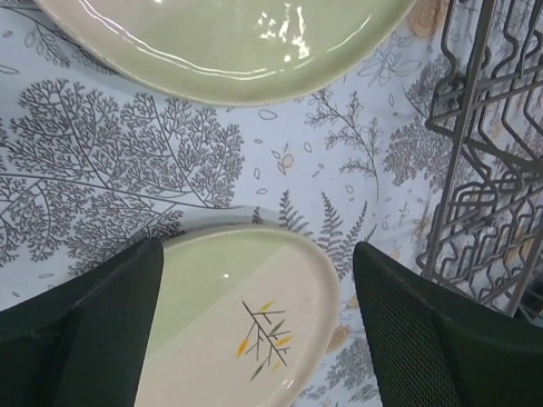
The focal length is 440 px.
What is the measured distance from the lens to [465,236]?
1.300 feet

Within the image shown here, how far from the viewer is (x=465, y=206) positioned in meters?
0.367

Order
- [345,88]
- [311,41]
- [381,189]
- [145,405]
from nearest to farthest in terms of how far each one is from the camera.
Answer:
[311,41] → [345,88] → [145,405] → [381,189]

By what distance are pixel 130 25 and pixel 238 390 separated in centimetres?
24.5

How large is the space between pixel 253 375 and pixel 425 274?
0.166 metres

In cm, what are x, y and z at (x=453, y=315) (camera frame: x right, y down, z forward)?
(3.4, 2.1, 8.3)

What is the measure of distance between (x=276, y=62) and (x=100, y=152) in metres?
0.089

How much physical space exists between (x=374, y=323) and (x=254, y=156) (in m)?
0.123

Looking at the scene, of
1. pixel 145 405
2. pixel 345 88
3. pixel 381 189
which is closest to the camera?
pixel 345 88

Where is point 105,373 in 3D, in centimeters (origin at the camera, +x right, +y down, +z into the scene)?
(-3.7, 3.7, 9.5)

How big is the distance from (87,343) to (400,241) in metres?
0.290

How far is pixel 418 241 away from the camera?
0.358m

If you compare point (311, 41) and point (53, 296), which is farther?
point (311, 41)

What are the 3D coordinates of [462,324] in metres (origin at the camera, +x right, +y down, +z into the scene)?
(0.034, 0.021, 0.078)

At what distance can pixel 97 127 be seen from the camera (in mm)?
172

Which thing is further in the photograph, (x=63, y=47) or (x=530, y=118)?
(x=530, y=118)

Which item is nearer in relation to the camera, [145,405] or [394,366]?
[394,366]

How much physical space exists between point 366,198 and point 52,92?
201 mm

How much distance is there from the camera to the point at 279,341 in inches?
11.89

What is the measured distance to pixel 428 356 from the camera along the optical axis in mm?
82

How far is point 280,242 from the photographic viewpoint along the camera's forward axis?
0.253m

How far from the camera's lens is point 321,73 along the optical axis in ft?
0.692

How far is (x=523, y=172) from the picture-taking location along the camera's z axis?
39.5cm
